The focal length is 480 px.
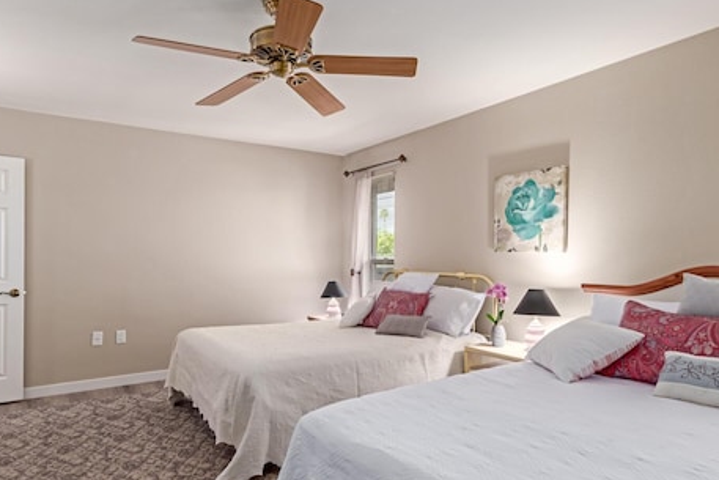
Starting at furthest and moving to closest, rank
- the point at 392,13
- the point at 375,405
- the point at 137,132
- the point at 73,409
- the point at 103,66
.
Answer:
the point at 137,132, the point at 73,409, the point at 103,66, the point at 392,13, the point at 375,405

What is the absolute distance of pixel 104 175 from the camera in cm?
447

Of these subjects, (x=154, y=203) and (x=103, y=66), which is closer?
(x=103, y=66)

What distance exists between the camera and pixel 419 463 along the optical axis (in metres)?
1.33

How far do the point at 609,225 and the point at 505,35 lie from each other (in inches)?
55.6

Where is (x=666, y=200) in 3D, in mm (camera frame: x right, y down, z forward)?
(1839, -232, 2895)

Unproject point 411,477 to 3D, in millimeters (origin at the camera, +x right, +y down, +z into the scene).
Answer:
(141, 649, 1282)

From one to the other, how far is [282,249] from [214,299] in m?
0.95

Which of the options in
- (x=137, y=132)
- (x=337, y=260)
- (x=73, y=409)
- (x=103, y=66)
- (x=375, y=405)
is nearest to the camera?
(x=375, y=405)

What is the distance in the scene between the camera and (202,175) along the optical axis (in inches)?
196

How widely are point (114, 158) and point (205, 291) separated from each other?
1566mm

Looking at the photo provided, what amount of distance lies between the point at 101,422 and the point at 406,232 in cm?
313

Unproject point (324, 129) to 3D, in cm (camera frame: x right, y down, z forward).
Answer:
(-35, -109, 477)

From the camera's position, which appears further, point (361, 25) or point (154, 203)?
point (154, 203)

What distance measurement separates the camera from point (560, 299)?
344 centimetres

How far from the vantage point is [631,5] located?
2435 millimetres

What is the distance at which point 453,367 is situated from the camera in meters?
3.56

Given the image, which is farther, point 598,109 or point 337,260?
point 337,260

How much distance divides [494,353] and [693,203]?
4.85ft

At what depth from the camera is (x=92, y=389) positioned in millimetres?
4312

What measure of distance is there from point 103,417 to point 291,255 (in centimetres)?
258

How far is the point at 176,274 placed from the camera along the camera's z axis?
15.8ft

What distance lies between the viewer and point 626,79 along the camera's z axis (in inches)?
122
